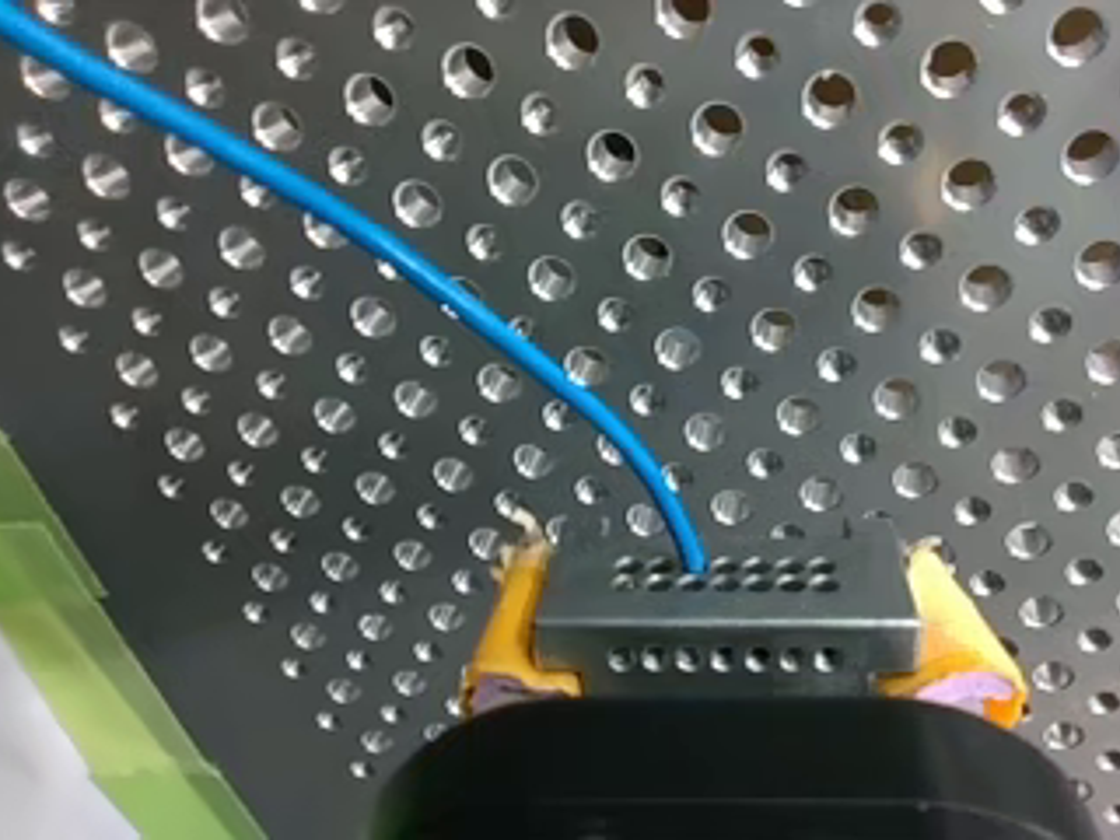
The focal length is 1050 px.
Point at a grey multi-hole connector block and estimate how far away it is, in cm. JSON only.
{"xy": [792, 621], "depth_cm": 11.2}
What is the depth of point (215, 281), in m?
0.217
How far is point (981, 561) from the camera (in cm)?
22.9
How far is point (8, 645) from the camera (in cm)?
29.3
